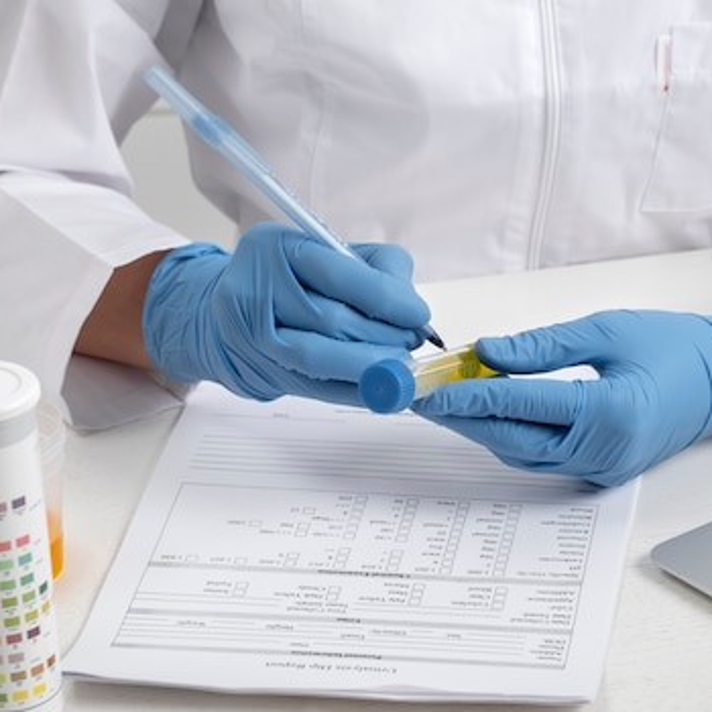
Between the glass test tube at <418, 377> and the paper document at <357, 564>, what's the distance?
8.2 centimeters.

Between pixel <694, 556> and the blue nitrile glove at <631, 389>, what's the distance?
8.1 centimeters.

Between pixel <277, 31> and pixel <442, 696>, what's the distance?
47.6 centimeters.

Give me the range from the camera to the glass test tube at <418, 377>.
99.0 centimeters.

